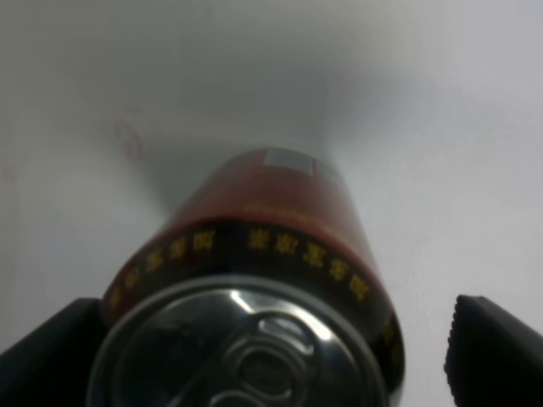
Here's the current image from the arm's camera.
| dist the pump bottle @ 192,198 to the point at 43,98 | Not in the image |
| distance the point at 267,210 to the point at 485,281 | 10.2 centimeters |
